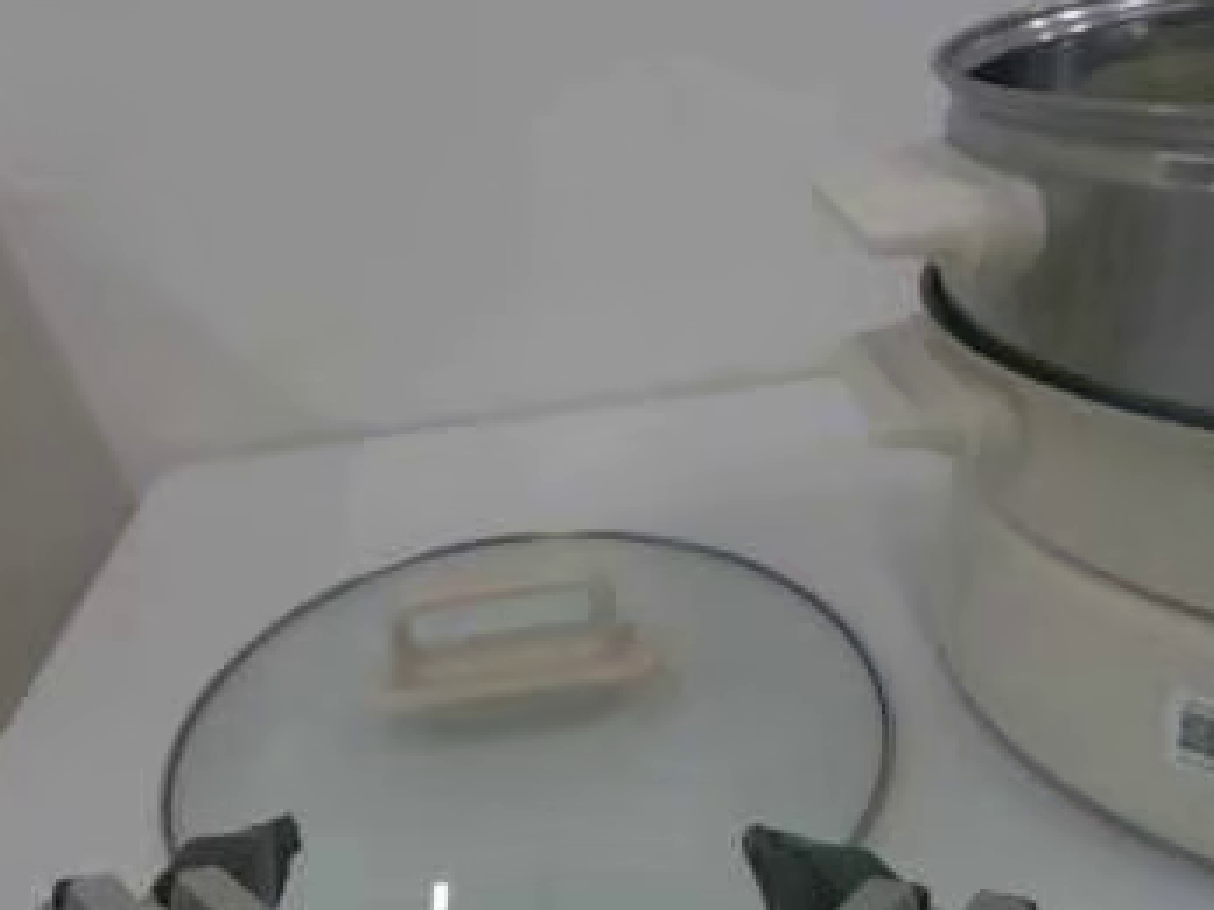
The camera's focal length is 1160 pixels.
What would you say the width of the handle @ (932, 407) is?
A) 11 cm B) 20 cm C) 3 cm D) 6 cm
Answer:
C) 3 cm
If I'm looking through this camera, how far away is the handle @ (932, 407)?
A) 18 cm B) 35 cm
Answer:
B) 35 cm
